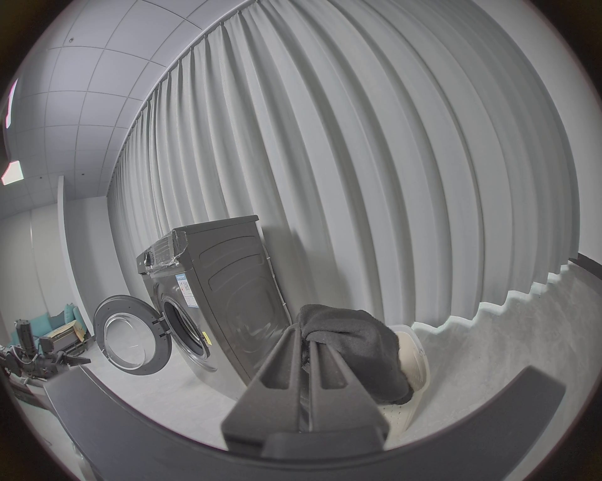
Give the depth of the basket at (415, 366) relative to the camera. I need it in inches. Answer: 13.4
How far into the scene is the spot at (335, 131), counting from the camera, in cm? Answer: 68.0
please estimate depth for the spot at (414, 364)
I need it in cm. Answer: 34.9
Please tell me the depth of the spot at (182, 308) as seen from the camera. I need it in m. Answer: 0.487
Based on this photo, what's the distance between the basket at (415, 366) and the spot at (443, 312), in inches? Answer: 20.1
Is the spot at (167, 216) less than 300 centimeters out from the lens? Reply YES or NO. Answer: YES
